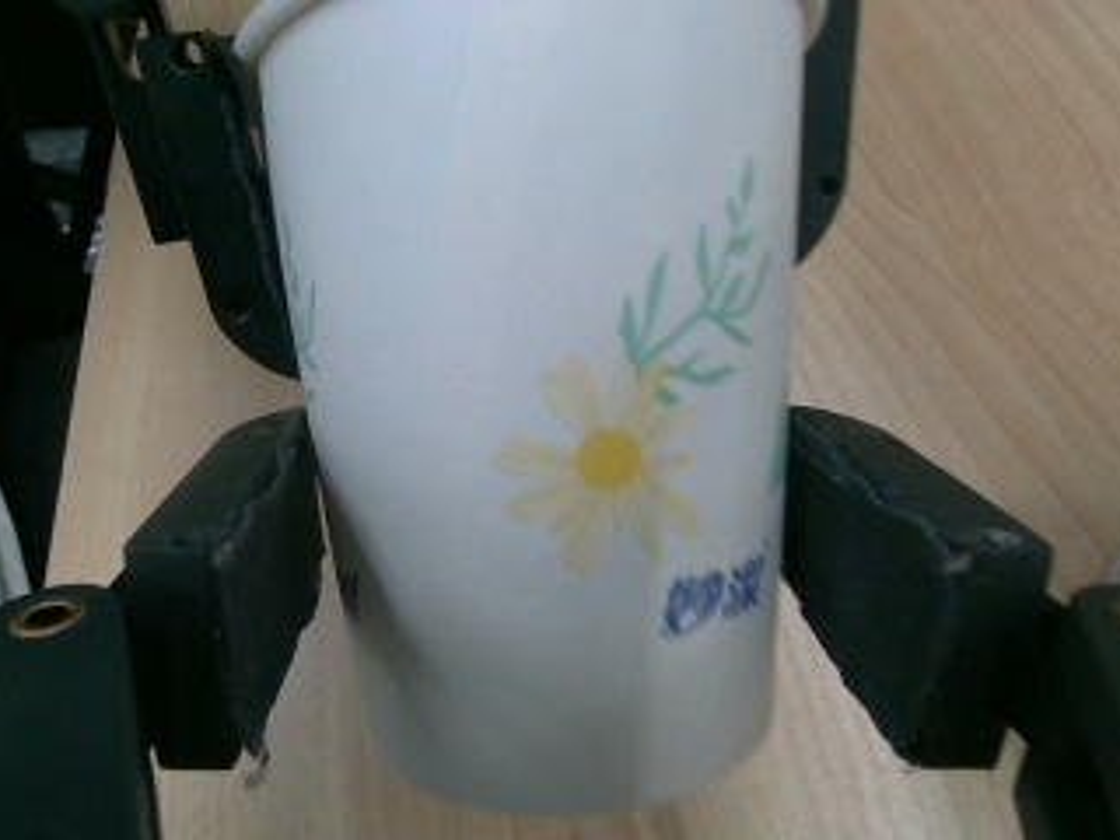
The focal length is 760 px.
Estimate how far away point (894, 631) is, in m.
0.074
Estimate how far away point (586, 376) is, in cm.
7.2
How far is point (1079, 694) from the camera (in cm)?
5.9
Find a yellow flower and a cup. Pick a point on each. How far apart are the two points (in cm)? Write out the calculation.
Yellow flower: pixel (596, 477), depth ≈ 7.4 cm
Cup: pixel (533, 148), depth ≈ 6.6 cm
Offset in the image plane ≈ 3.0 cm
Depth offset = 7.4 - 6.6 = 0.8 cm
Straight-line distance = √(offset in the image plane² + depth offset²) = √(3.0² + 0.8²) = 3.1 cm
